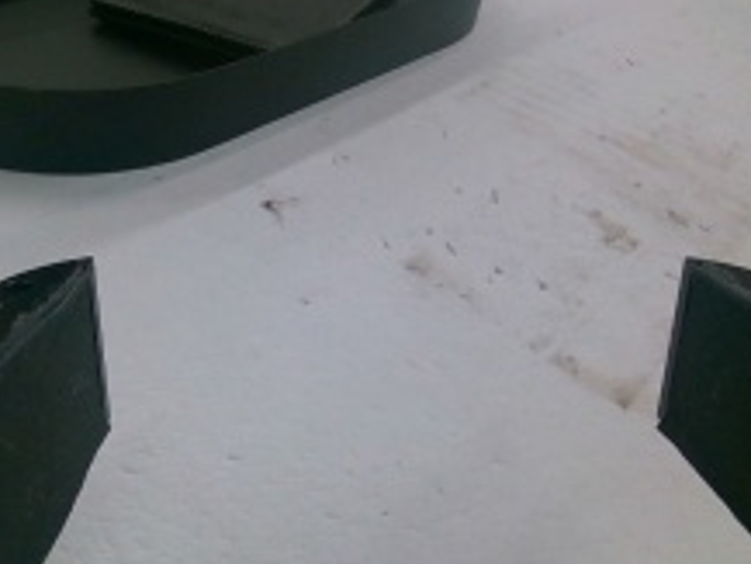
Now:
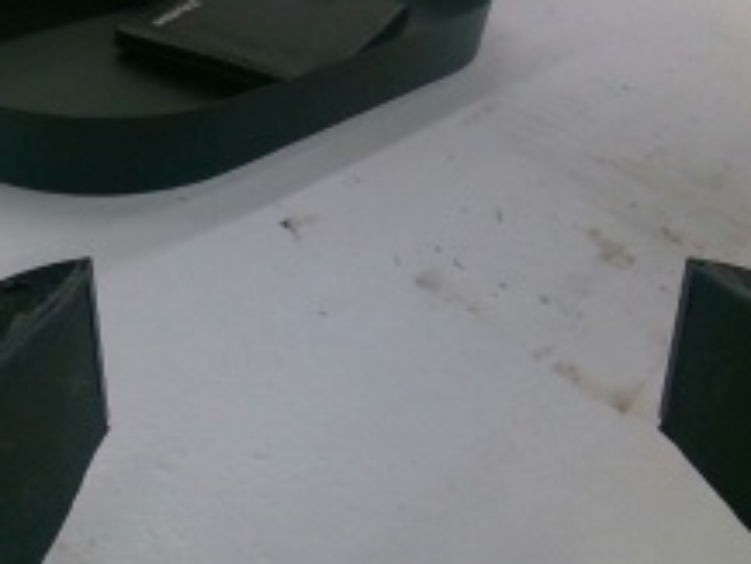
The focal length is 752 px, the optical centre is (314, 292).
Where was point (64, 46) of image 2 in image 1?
[37, 17]
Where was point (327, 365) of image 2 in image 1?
[308, 356]
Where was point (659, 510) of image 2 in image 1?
[662, 514]
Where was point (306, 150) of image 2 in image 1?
[292, 126]
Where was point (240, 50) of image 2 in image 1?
[223, 20]
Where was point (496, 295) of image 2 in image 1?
[491, 281]
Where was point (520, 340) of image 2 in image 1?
[516, 329]
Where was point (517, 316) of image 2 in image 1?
[513, 303]
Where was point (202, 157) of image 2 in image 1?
[179, 134]
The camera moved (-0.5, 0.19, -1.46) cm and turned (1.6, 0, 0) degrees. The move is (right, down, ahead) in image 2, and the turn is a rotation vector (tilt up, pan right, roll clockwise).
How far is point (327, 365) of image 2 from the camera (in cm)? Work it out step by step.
In image 1: (308, 356)
Lens distortion: small
Without the rotation = (308, 356) rotated by (-1.6, 0, 0) degrees = (308, 377)
Disparity in x = 308 - 327 = -19 px
Pixels from centre = 308 - 314 = -6 px
Depth = (focal length · move right - pixels from centre · move ahead) / disparity = (752 · (-0.5) - (-6) · (-1.46)) / (-19) = (-376 - 8.76) / (-19) = -384.76 / (-19) = 20.3 cm
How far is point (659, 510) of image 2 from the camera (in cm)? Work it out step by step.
In image 1: (662, 514)
Lens distortion: small
Without the rotation = (662, 514) rotated by (-1.6, 0, 0) degrees = (665, 537)
Disparity in y = 537 - 510 = 27 px
Pixels from centre = 537 - 292 = 245 px
Depth = (focal length · move down - pixels from centre · move ahead) / disparity = (752 · 0.19 - 245 · (-1.46)) / 27 = (142.88 - (-357.7)) / 27 = 500.58 / 27 = 18.5 cm
